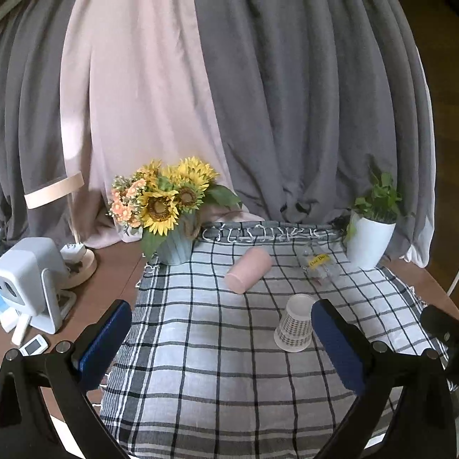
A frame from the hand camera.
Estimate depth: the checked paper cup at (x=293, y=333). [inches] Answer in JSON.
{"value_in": 12.9}
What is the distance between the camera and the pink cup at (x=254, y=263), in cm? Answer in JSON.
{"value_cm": 49.7}
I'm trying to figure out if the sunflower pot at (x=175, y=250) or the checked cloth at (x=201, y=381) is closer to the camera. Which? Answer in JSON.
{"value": "checked cloth"}
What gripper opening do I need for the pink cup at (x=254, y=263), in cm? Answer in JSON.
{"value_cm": 6.7}
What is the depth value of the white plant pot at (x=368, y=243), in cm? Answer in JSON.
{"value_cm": 49.5}
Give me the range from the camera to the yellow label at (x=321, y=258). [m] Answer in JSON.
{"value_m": 0.483}
